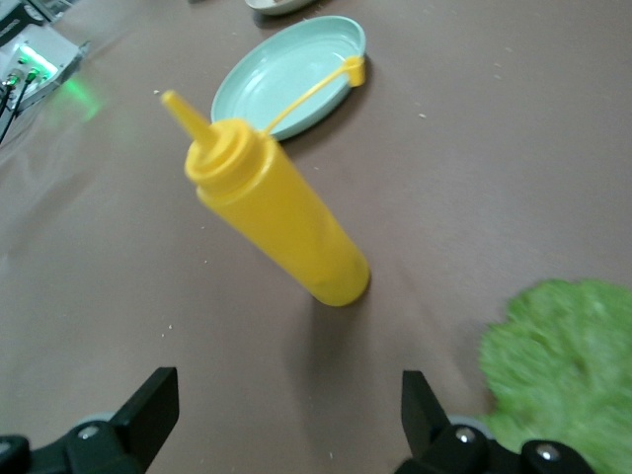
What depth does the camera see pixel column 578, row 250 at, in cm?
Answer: 22.7 cm.
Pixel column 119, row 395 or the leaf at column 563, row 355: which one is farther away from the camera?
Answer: Pixel column 119, row 395.
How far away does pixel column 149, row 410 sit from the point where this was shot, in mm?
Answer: 125 mm.
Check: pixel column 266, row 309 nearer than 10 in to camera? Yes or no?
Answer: No.
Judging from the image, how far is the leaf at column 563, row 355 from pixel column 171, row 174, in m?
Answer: 0.448 m.
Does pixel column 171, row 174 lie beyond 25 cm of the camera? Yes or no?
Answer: Yes.
